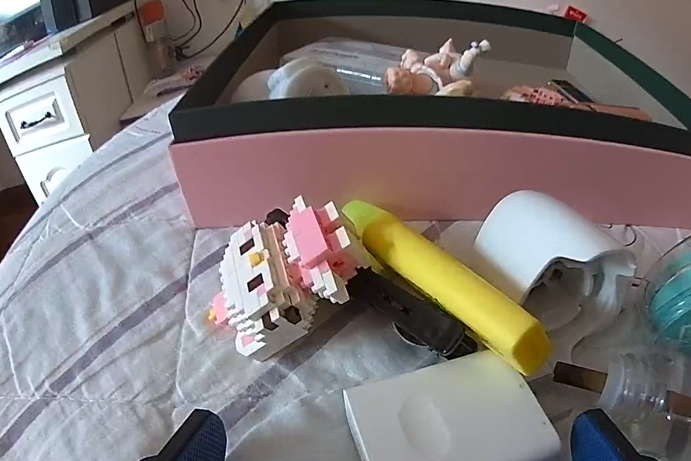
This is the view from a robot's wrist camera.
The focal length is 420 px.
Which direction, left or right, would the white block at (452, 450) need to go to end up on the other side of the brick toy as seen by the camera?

Left.

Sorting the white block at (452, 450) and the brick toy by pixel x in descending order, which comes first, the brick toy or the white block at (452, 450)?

The white block.

